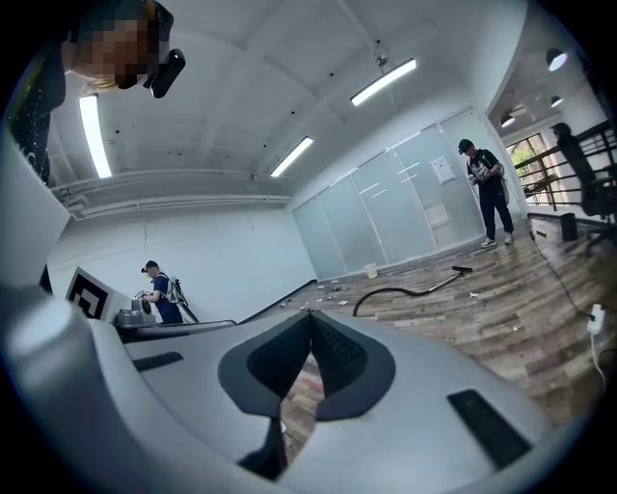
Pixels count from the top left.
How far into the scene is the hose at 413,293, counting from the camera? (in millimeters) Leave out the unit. 1590
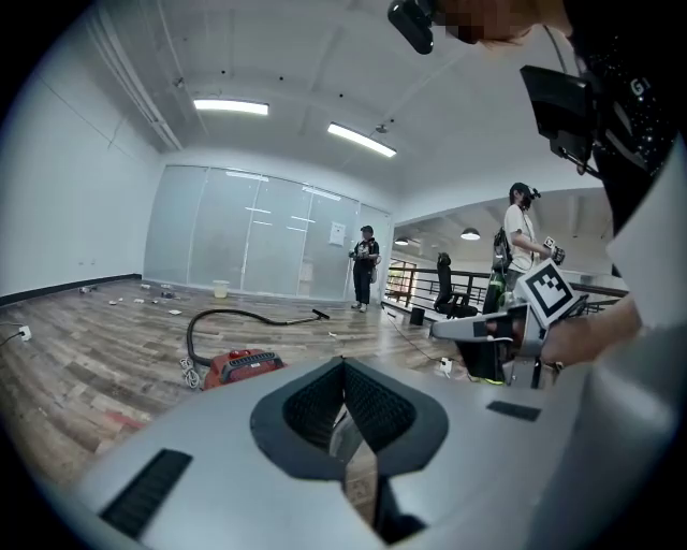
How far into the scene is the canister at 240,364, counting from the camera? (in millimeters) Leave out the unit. 280
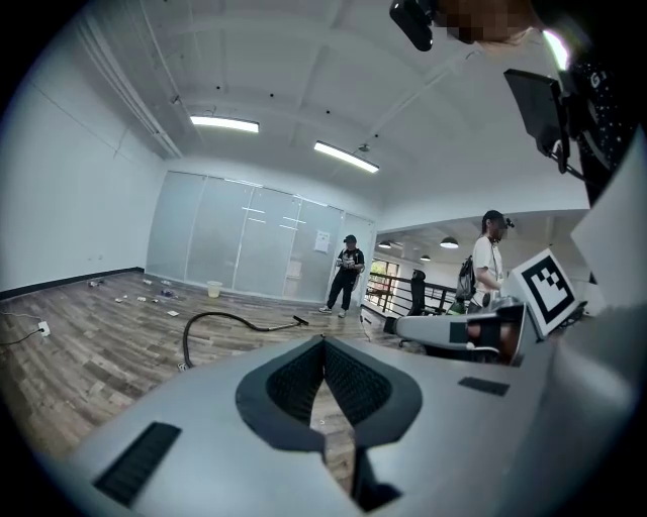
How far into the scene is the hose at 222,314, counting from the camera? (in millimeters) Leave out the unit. 1891
